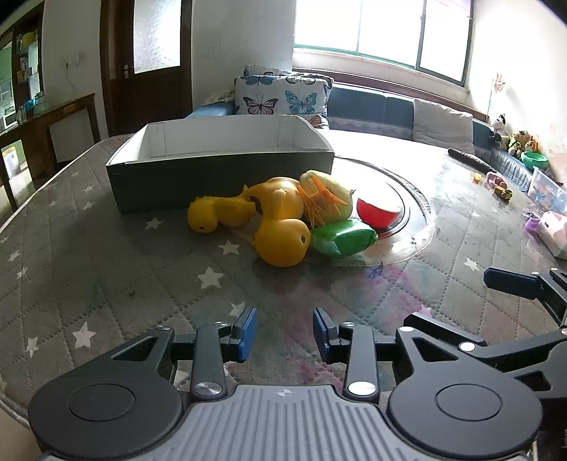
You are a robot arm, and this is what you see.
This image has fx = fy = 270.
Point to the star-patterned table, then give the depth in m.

(88, 248), 0.241 metres

